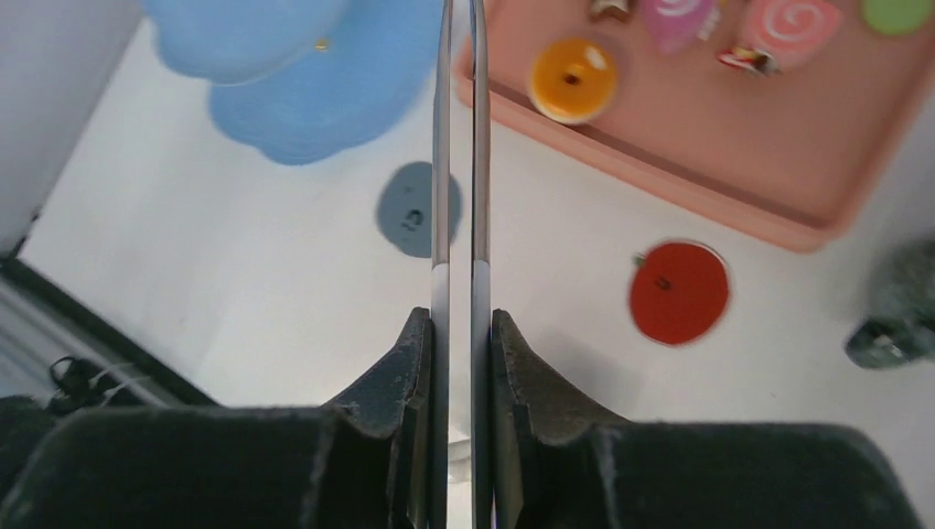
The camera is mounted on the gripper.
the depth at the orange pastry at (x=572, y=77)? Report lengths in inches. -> 15.0 in.
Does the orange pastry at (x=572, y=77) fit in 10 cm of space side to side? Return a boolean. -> true
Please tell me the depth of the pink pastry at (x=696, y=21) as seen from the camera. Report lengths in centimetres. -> Looks like 36.2 cm.
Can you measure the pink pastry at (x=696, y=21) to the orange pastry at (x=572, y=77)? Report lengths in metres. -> Estimated: 0.100 m.
